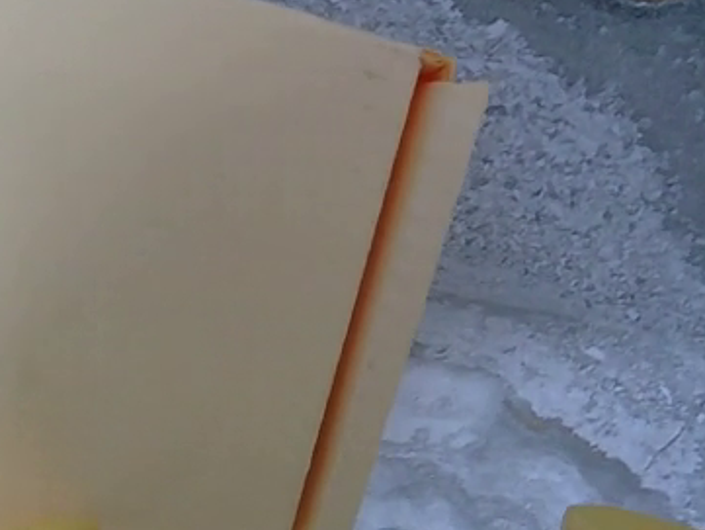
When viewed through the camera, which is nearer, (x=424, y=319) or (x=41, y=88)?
(x=41, y=88)

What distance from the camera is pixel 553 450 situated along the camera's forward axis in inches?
5.46

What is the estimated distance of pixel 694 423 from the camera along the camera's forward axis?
0.14 meters

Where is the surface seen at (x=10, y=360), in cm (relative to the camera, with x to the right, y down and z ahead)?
(-3.8, 1.1, 8.4)

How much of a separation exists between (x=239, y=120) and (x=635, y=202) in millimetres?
79

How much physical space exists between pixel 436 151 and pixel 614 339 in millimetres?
68

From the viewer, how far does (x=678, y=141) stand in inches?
5.17

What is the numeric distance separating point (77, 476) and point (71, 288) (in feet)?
0.07

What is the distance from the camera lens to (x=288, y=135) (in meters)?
0.08

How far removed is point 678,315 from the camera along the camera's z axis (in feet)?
0.45

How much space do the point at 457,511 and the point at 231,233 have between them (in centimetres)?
8.0

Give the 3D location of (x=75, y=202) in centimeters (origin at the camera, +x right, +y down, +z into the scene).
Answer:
(-3.0, -0.7, 8.1)

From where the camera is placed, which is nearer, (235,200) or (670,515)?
(235,200)

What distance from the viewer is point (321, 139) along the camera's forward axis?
0.270 ft

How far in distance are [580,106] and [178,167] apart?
7.6cm

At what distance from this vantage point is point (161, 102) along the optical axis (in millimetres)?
81

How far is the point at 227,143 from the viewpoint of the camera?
8.2cm

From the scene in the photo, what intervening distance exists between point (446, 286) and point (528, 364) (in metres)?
0.02

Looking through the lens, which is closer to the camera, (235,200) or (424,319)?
(235,200)

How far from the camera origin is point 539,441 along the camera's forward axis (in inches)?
5.43

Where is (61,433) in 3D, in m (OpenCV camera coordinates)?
(-0.033, 0.019, 0.086)
